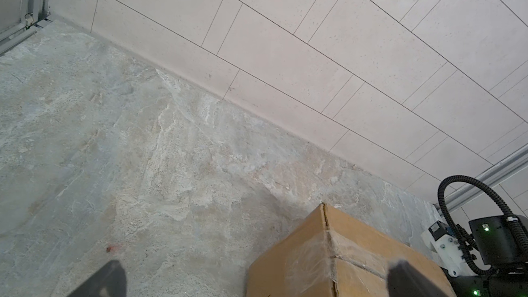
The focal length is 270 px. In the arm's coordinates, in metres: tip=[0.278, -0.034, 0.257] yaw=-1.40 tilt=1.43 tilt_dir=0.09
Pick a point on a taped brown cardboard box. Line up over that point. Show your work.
Taped brown cardboard box: pixel (315, 282)
Spot straight below the gripper: below the image
Offset right in the image ≈ 0.131 m
Offset up in the image ≈ 0.072 m
Image right, in the arm's axes = (cos(yaw), sin(yaw)) = (cos(-1.40), sin(-1.40)) = (0.170, -0.985)
Image up, in the arm's axes = (-sin(yaw), cos(yaw)) = (0.985, 0.170)
Move = offset right × image right + offset up × image up = 0.131 × (0.170, -0.985) + 0.072 × (0.985, 0.170) = (0.093, -0.117) m
New position = tip + move = (0.278, -0.034) + (0.093, -0.117) = (0.371, -0.151) m
Distance to move = √(0.093² + (-0.117)²) = 0.149 m
Lined up already (within 0.02 m)? 0.149 ≥ 0.02, so no
